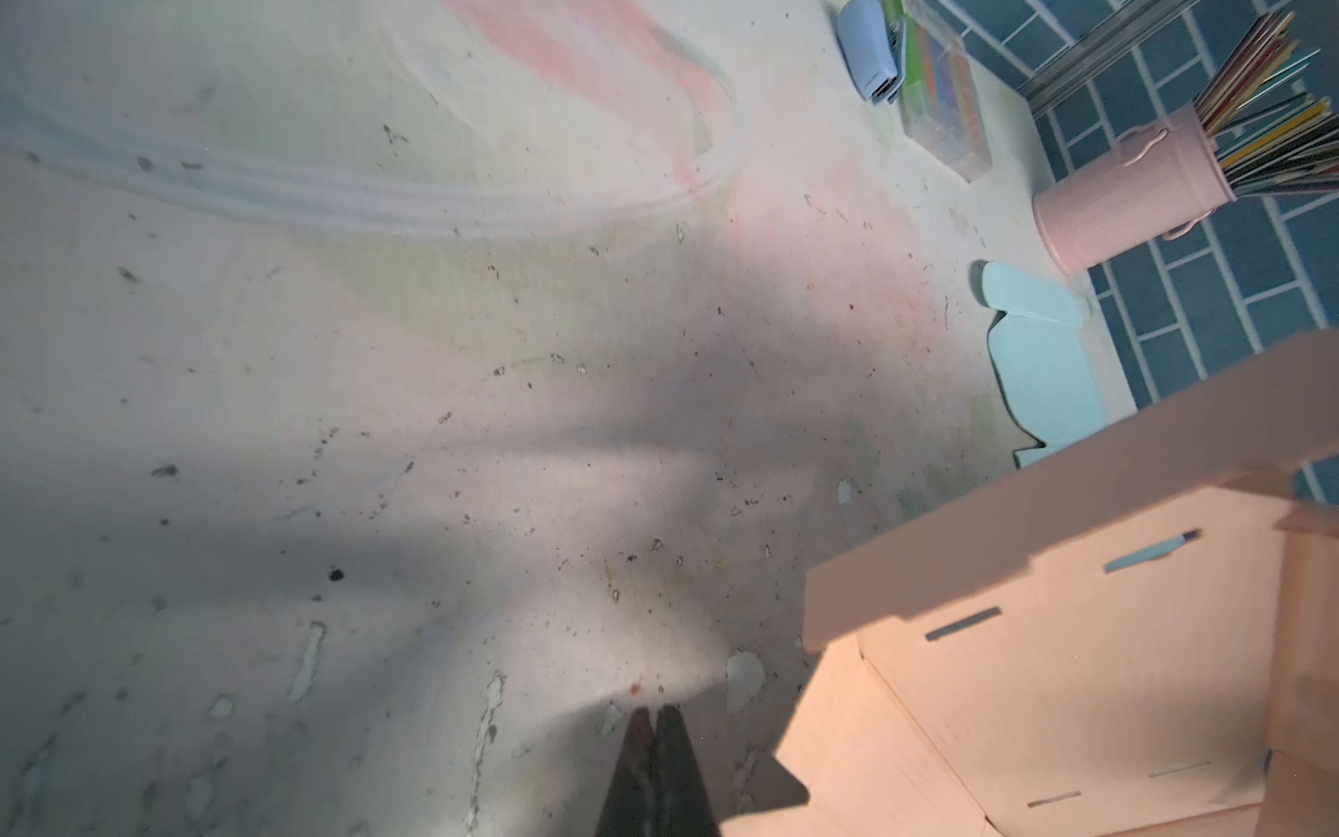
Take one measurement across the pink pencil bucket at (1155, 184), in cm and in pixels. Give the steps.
True span ≈ 8.7 cm
Opposite edges: (1109, 150), (1148, 238)
Span in pixels = √((1148 - 1109)² + (238 - 150)²) = 96 px
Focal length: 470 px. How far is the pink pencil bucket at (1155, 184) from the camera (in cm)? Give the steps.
Depth = focal length × true span / span in pixels = 470 × 8.7 / 96 = 42.6 cm
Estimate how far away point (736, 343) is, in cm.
21.5
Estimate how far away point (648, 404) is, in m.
0.18
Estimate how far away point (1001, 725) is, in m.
0.16
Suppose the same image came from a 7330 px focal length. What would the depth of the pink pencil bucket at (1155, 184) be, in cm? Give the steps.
Depth = focal length × true span / span in pixels = 7330 × 8.7 / 96 = 664.3 cm
